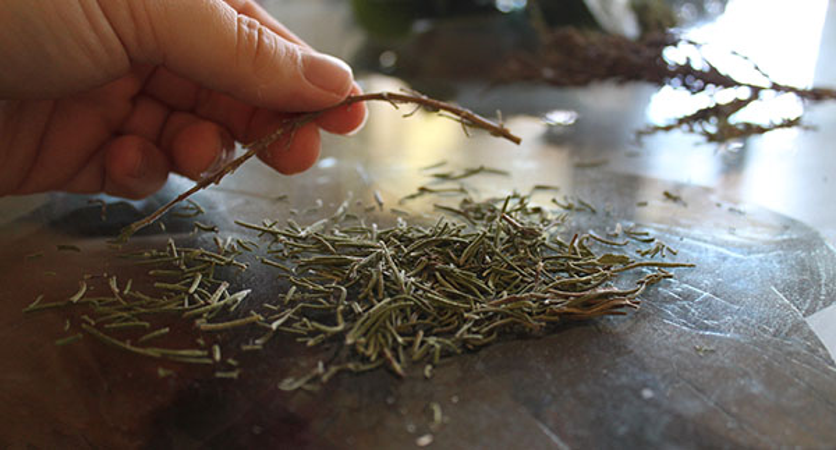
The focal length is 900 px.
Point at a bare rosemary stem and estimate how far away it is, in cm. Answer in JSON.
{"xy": [308, 117], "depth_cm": 27.8}
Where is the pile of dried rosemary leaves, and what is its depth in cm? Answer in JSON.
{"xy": [376, 284], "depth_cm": 23.4}
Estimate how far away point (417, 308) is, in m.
0.23
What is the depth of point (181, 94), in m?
0.32
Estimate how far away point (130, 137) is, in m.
0.31
